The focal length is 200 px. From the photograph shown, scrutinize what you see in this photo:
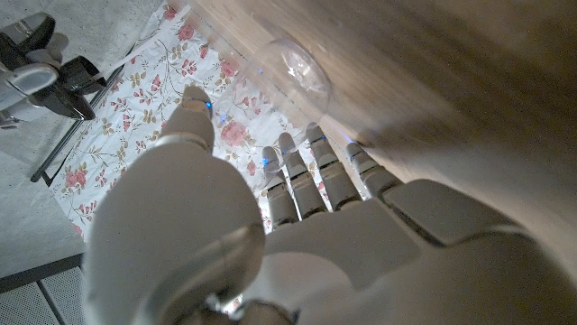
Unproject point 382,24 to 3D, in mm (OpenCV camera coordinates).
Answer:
(30, -39, 60)

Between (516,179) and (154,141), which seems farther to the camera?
(154,141)

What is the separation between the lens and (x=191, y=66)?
0.676m

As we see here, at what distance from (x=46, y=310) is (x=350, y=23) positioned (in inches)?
71.63

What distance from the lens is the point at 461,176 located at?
93 mm

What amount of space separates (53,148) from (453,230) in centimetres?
126.2

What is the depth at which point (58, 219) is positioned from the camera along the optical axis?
1.075m

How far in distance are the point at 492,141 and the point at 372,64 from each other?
0.046 metres

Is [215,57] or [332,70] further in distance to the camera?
[215,57]

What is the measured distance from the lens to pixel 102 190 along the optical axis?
745 mm

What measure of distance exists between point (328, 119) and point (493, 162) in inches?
5.71

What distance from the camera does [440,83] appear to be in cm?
6.1

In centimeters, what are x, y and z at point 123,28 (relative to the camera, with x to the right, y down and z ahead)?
(-58.2, -46.4, 72.9)

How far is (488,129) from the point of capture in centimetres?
6.0

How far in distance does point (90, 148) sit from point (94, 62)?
0.954 ft

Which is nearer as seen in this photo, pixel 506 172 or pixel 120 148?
pixel 506 172

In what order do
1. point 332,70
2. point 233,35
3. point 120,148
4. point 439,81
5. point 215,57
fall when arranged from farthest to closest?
point 120,148
point 215,57
point 233,35
point 332,70
point 439,81

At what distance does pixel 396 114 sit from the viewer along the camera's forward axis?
95 mm

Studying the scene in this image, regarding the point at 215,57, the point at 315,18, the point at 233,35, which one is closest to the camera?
the point at 315,18

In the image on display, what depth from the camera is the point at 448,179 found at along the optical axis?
0.346ft

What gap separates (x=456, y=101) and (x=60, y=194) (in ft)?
3.950

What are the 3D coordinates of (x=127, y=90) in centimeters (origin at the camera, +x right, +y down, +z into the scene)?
(-56.4, -25.5, 72.3)

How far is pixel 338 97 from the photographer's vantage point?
0.446ft
